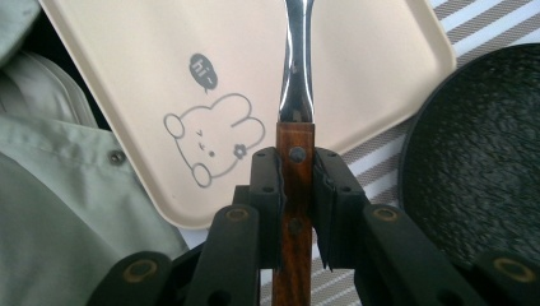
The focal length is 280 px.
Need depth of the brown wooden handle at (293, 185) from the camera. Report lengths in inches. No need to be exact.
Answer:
about 4 inches
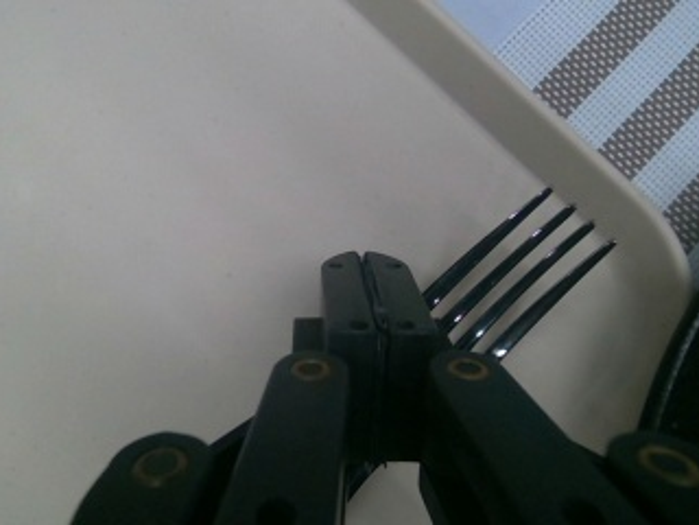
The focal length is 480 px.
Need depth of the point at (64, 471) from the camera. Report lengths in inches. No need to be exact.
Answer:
about 4 inches
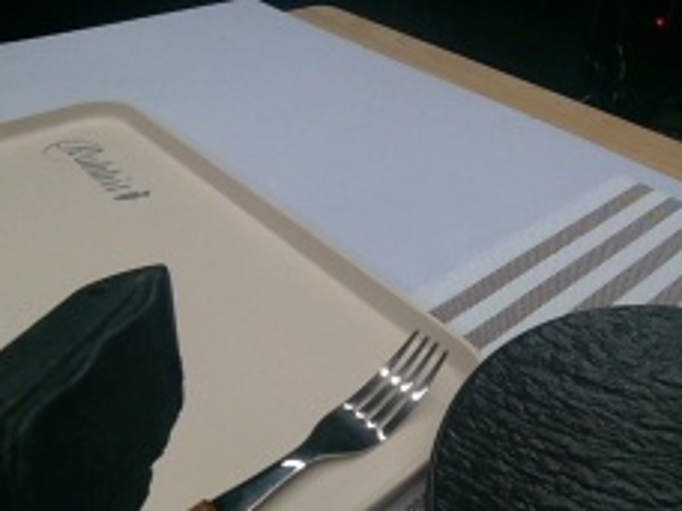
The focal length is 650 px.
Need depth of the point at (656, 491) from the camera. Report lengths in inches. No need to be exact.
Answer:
about 9 inches
